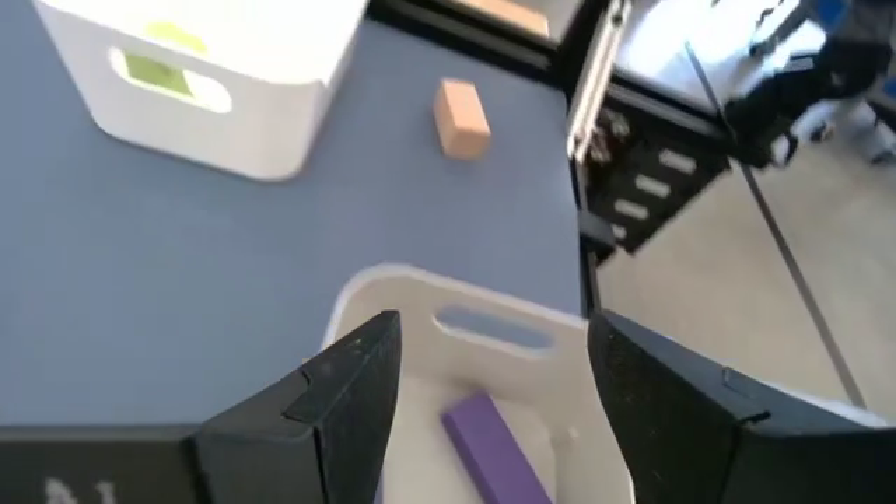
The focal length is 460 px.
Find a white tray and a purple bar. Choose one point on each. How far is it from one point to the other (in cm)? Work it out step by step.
White tray: at (252, 97), depth ≈ 22.7 cm
Purple bar: at (492, 445), depth ≈ 20.9 cm
Gap in the image plane ≈ 20.6 cm
Depth gap = 22.7 − 20.9 = 1.8 cm
Distance = √(gap in the image plane² + depth gap²) = √(20.6² + 1.8²) = 20.7 cm
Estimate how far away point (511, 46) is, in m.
0.47
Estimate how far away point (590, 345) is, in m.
0.10
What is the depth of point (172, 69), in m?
0.22
